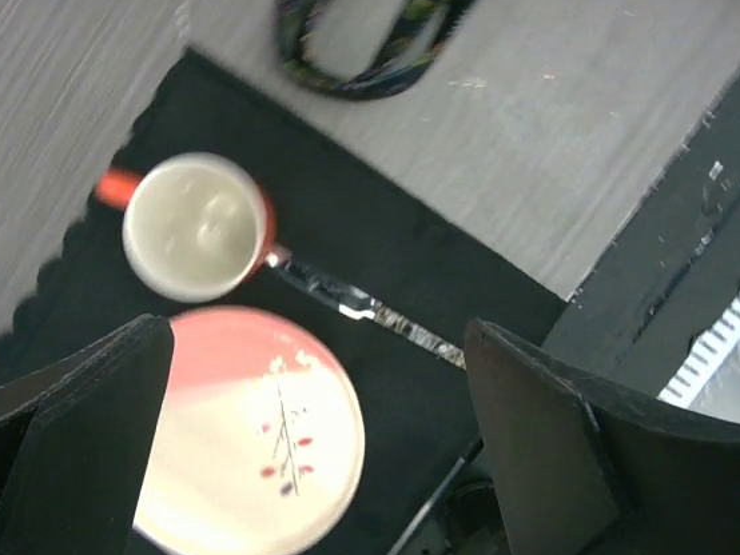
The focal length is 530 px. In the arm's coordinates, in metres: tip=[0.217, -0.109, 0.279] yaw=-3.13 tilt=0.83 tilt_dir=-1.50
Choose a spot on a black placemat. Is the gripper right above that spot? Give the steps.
Black placemat: pixel (349, 222)
Going straight down, the gripper lands at: (339, 270)
Gap right in the image ≈ 0.007 m
Gap up in the image ≈ 0.037 m
Image right, in the arm's axes = (cos(yaw), sin(yaw)) = (cos(-3.13), sin(-3.13)) = (-1.000, -0.012)
Image up, in the arm's axes = (-sin(yaw), cos(yaw)) = (0.012, -1.000)
Move = gap right * image right + gap up * image up = 0.007 * (-1.000, -0.012) + 0.037 * (0.012, -1.000) = (-0.007, -0.037) m
Target = tip + move = (0.217, -0.109) + (-0.007, -0.037) = (0.210, -0.146) m
Distance to move = sqrt((-0.007)^2 + (-0.037)^2) = 0.038 m
Lined up (within 0.02 m)? 0.038 >= 0.02, so no
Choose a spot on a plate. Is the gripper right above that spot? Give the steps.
Plate: pixel (254, 468)
Going straight down, the gripper lands at: (339, 270)
Gap right in the image ≈ -0.067 m
Gap up in the image ≈ -0.159 m
Image right, in the arm's axes = (cos(yaw), sin(yaw)) = (cos(-3.13), sin(-3.13)) = (-1.000, -0.012)
Image up, in the arm's axes = (-sin(yaw), cos(yaw)) = (0.012, -1.000)
Move = gap right * image right + gap up * image up = -0.067 * (-1.000, -0.012) + (-0.159) * (0.012, -1.000) = (0.065, 0.160) m
Target = tip + move = (0.217, -0.109) + (0.065, 0.160) = (0.282, 0.051) m
Distance to move = sqrt(0.065^2 + 0.160^2) = 0.173 m
Lined up (within 0.02 m)? 0.173 >= 0.02, so no
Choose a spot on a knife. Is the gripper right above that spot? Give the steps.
Knife: pixel (331, 291)
Going straight down, the gripper lands at: (339, 270)
Gap right in the image ≈ -0.006 m
Gap up in the image ≈ -0.017 m
Image right, in the arm's axes = (cos(yaw), sin(yaw)) = (cos(-3.13), sin(-3.13)) = (-1.000, -0.012)
Image up, in the arm's axes = (-sin(yaw), cos(yaw)) = (0.012, -1.000)
Move = gap right * image right + gap up * image up = -0.006 * (-1.000, -0.012) + (-0.017) * (0.012, -1.000) = (0.006, 0.017) m
Target = tip + move = (0.217, -0.109) + (0.006, 0.017) = (0.223, -0.092) m
Distance to move = sqrt(0.006^2 + 0.017^2) = 0.018 m
Lined up (within 0.02 m)? 0.018 < 0.02, so yes
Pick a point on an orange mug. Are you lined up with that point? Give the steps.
Orange mug: pixel (198, 222)
Going straight down, the gripper lands at: (339, 270)
Gap right in the image ≈ -0.106 m
Gap up in the image ≈ 0.036 m
Image right, in the arm's axes = (cos(yaw), sin(yaw)) = (cos(-3.13), sin(-3.13)) = (-1.000, -0.012)
Image up, in the arm's axes = (-sin(yaw), cos(yaw)) = (0.012, -1.000)
Move = gap right * image right + gap up * image up = -0.106 * (-1.000, -0.012) + 0.036 * (0.012, -1.000) = (0.106, -0.035) m
Target = tip + move = (0.217, -0.109) + (0.106, -0.035) = (0.323, -0.144) m
Distance to move = sqrt(0.106^2 + (-0.035)^2) = 0.112 m
Lined up (within 0.02 m)? 0.112 >= 0.02, so no
